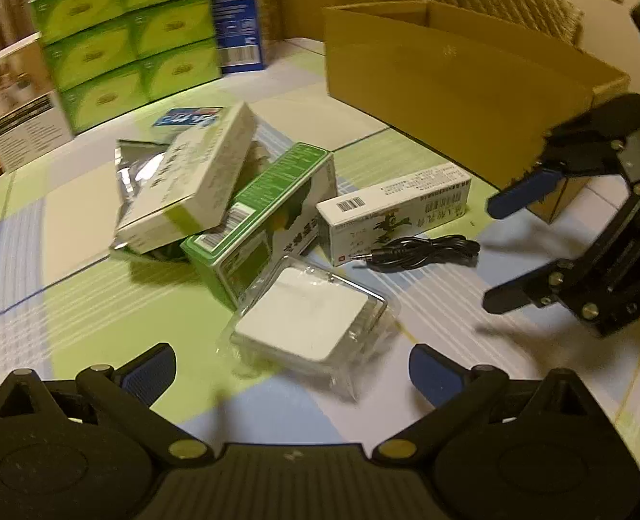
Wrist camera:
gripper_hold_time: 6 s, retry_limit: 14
<question>Looking at this photo, is the checked tablecloth located at 60,300 or the cardboard box located at 458,93 farther from where the picture was taken?</question>
<answer>The cardboard box</answer>
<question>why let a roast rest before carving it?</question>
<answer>Resting lets the juices settle back into the meat so less runs out when you cut it.</answer>
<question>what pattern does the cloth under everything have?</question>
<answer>checks with stripes</answer>
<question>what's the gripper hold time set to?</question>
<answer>6 s</answer>
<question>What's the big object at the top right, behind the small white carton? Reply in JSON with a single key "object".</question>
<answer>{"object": "open brown cardboard box"}</answer>
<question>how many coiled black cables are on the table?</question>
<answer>just one</answer>
